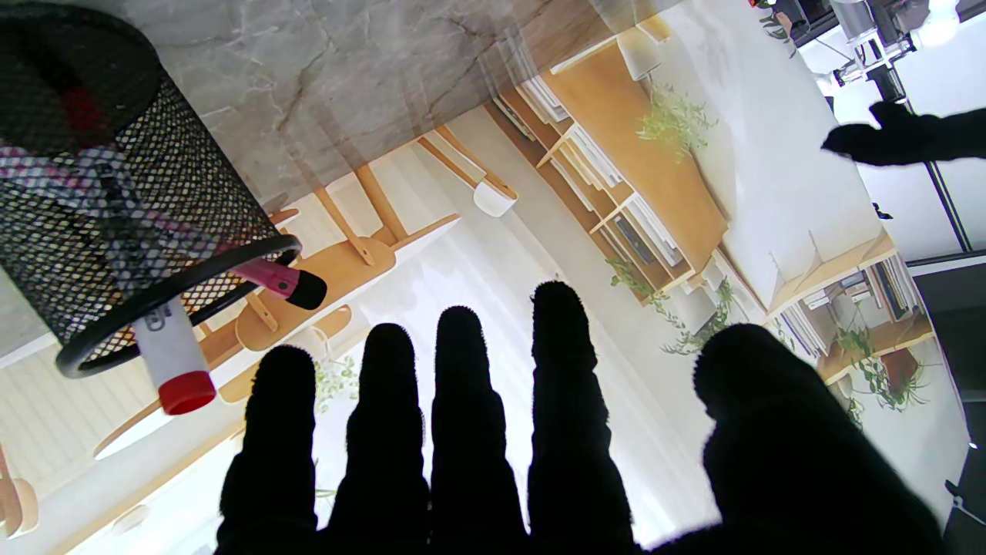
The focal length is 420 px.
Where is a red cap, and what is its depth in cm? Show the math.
Position in the image: (186, 391)
Edge pixels: (181, 375), (192, 410)
Apparent span = sqrt((192 - 181)^2 + (410 - 375)^2) = 37 px
Physical span: about 1.1 cm
Depth = focal length * physical span / apparent span = 420 * 1.1 / 37 = 12.5 cm
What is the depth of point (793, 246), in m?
0.721
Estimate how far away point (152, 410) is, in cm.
39.1
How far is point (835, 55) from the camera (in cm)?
185.7
